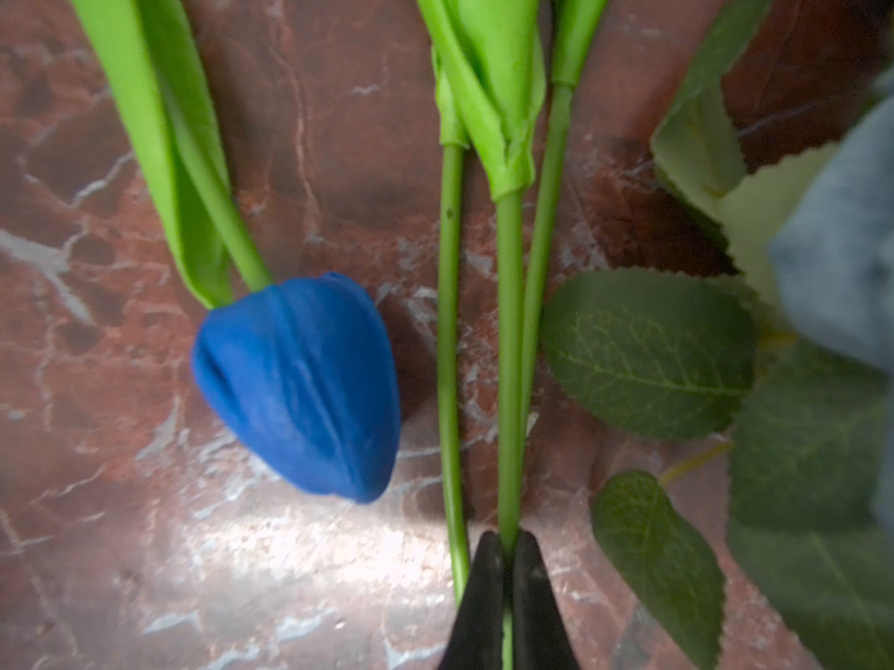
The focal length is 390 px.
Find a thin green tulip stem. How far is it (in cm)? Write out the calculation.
Position in the image: (453, 152)
Edge pixels: (449, 145), (454, 592)
Size in pixels = sqrt((454 - 449)**2 + (592 - 145)**2) = 447 px
True size ~ 10.8 cm
Distance from the camera = focal length * true size / size in pixels = 390 * 10.8 / 447 = 9.4 cm
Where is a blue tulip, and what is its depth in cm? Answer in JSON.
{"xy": [292, 358], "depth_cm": 6.7}
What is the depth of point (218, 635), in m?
0.108
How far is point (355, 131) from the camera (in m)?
0.091
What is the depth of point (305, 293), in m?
0.072
